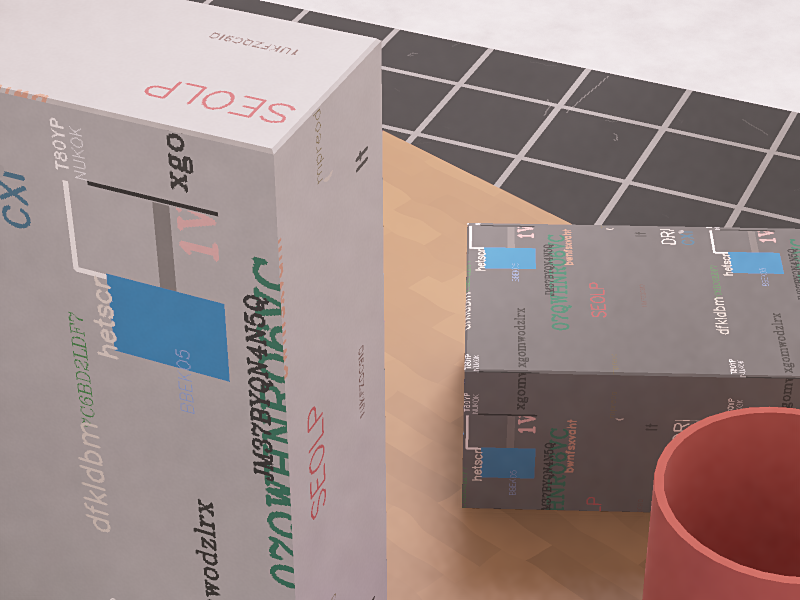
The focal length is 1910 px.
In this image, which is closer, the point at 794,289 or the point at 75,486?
the point at 75,486

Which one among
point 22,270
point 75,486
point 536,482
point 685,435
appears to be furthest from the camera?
point 536,482

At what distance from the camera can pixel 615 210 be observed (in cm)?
91.2

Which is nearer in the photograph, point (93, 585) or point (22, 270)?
point (22, 270)

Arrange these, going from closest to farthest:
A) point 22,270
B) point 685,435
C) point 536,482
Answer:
point 22,270 → point 685,435 → point 536,482

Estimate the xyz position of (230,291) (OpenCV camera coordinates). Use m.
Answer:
(-0.037, -0.002, 0.419)

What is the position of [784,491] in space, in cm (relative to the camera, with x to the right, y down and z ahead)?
(13.1, 6.5, 65.2)

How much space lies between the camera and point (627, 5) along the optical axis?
104.83 inches

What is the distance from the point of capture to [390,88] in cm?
101.0

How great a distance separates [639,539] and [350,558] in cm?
24.9

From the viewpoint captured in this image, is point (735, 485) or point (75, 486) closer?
point (75, 486)

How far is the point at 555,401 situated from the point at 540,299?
0.048 m

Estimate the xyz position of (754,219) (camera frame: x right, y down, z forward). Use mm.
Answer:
(168, -38, 905)

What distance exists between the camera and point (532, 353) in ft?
2.317

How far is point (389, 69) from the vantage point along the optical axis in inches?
40.43

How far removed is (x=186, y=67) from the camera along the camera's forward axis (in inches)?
16.62

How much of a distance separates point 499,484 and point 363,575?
224mm

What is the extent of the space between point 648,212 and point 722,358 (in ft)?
0.710

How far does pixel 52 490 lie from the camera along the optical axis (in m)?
0.482

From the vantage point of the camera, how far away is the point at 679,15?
103.83 inches

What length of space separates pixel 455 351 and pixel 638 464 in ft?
0.413

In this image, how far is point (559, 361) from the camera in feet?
2.304

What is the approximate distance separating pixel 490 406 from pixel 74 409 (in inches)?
10.65
